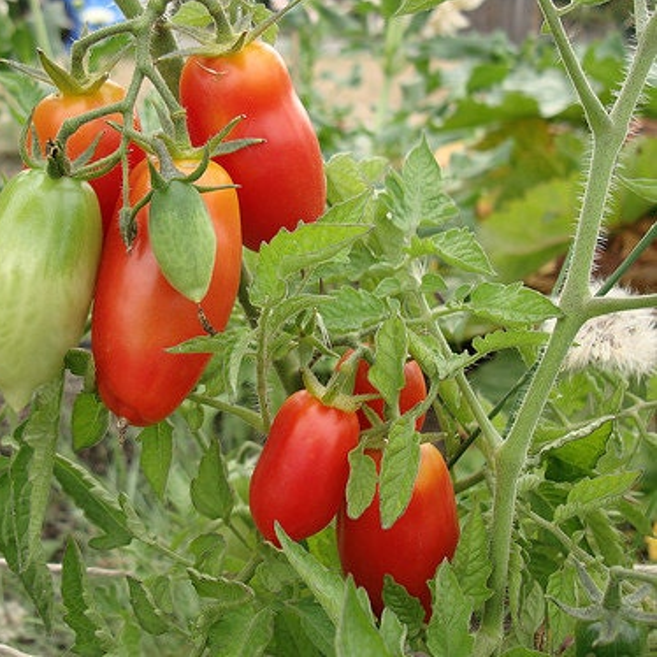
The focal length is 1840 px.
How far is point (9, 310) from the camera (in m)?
0.538
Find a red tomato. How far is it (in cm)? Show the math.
Pixel: (158, 308)
Edge pixels: (127, 420), (211, 164)
Apparent size = sqrt((211 - 127)^2 + (420 - 164)^2) = 269 px
Real size ≈ 8.0 cm
Distance = focal length * real size / apparent size = 1840 * 8.0 / 269 = 54.7 cm
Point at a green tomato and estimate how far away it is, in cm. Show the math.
Pixel: (34, 281)
Edge pixels: (9, 404), (55, 178)
Apparent size = sqrt((55 - 9)^2 + (404 - 178)^2) = 231 px
Real size ≈ 6.8 cm
Distance = focal length * real size / apparent size = 1840 * 6.8 / 231 = 54.2 cm
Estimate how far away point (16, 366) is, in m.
0.547
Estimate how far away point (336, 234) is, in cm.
54.3
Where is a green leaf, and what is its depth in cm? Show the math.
Pixel: (39, 464)
Edge pixels: (27, 566), (50, 383)
Apparent size = sqrt((50 - 27)^2 + (566 - 383)^2) = 184 px
Real size ≈ 5.9 cm
Distance = focal length * real size / apparent size = 1840 * 5.9 / 184 = 59.0 cm
